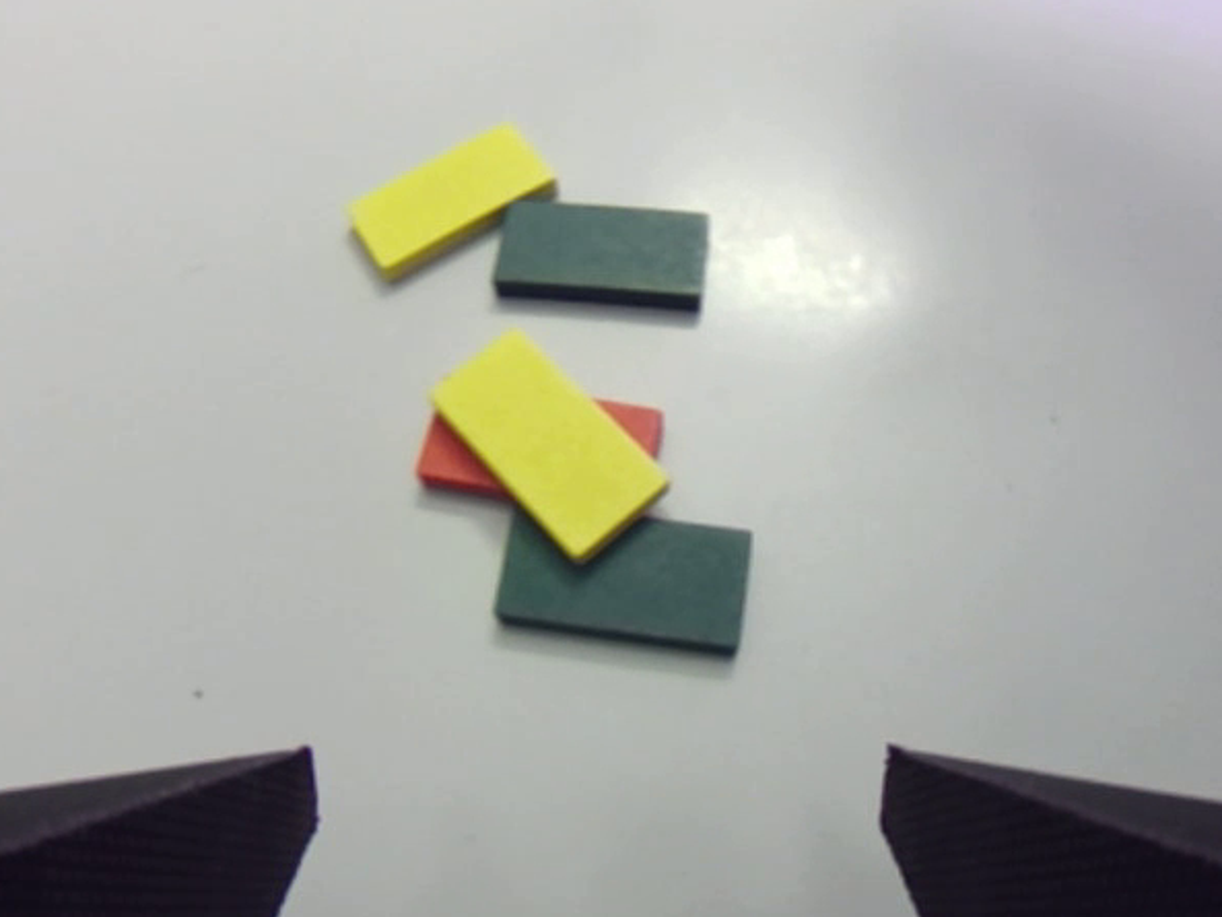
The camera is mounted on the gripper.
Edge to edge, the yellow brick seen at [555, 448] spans 0.8 in.
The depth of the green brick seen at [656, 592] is 6.2 in.
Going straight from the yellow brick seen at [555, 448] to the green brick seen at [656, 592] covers 1.2 in.
